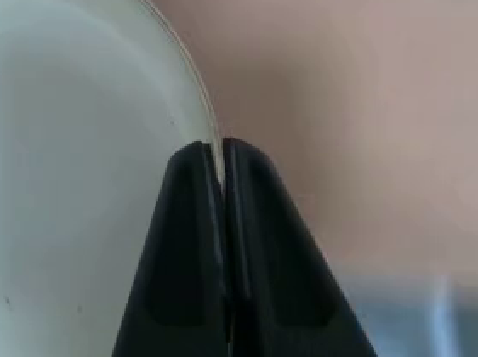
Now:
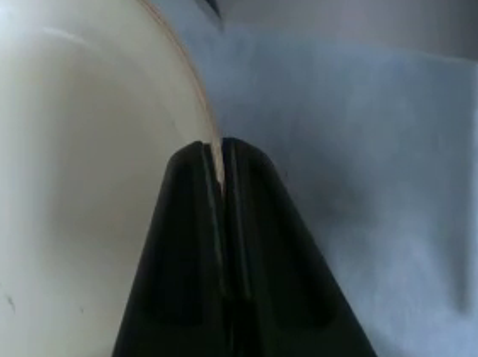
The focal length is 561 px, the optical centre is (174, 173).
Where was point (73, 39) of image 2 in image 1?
moved
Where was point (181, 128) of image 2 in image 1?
moved
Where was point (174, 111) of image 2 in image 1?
moved
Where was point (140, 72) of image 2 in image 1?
moved
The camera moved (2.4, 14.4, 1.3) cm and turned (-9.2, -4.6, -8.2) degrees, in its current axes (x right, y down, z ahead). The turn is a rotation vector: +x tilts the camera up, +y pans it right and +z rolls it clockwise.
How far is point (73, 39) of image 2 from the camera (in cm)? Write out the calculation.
Same point in image 1: it moved, so can't triangulate
Depth by eye ≈ 15.6 cm
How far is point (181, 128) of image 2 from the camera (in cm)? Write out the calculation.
Same point in image 1: it moved, so can't triangulate
Depth by eye ≈ 14.2 cm
